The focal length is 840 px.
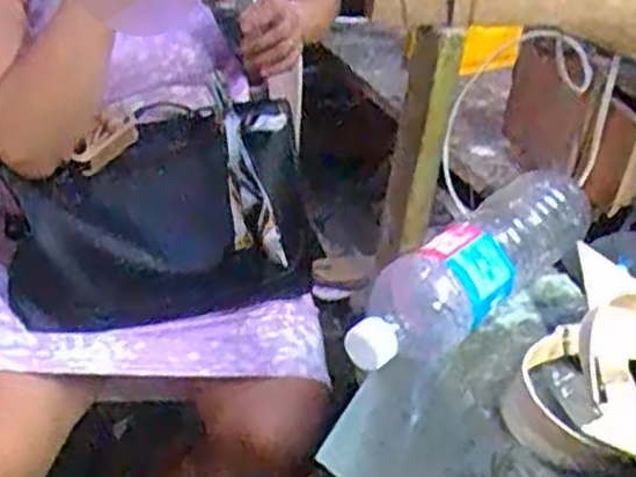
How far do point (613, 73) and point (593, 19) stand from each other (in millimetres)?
137

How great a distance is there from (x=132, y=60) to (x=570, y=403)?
57.8 centimetres

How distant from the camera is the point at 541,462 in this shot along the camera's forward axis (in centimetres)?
53.7

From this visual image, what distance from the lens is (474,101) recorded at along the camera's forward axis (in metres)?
1.11

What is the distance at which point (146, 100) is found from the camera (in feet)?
3.15

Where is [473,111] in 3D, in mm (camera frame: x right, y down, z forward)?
(201, -164, 1086)

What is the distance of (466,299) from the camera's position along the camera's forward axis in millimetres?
610

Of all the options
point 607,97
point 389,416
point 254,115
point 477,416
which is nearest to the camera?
point 477,416

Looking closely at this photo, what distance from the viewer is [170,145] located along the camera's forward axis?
1.03 m

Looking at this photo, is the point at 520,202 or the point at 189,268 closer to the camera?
the point at 520,202

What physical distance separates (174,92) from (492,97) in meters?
0.44

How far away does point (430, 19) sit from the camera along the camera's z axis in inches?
22.50

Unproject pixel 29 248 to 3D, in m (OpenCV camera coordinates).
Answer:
(-0.334, 0.011, 0.970)

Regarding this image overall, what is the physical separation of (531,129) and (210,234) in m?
0.50

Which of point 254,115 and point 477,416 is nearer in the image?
point 477,416

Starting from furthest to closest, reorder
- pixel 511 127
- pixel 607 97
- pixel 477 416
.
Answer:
pixel 511 127
pixel 607 97
pixel 477 416

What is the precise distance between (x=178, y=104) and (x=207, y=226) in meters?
0.22

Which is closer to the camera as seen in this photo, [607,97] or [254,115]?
[607,97]

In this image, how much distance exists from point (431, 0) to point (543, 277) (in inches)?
10.56

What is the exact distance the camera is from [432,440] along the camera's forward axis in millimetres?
642

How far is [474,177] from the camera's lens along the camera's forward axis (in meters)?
0.96

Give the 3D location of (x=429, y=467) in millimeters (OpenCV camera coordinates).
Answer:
(86, 176, 647)

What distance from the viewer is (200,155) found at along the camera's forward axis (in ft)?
3.53
